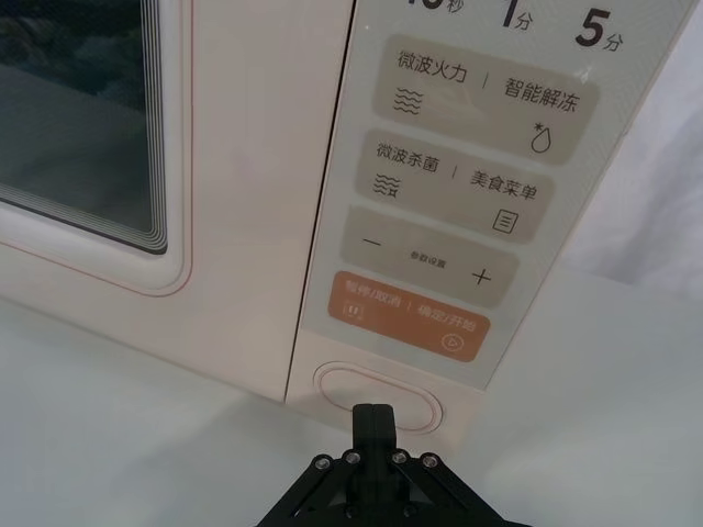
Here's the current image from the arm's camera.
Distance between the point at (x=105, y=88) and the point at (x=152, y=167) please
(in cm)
The distance from the point at (x=105, y=88) to the point at (x=152, y=167) is 3.1cm.
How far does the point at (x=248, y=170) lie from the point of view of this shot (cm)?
The point at (x=248, y=170) sits 15.0cm from the camera.
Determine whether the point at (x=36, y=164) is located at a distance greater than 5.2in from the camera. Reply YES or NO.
YES
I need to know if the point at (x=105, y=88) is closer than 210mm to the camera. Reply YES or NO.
YES
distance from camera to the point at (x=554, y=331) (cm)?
The depth of the point at (x=554, y=331) is 32.9cm.
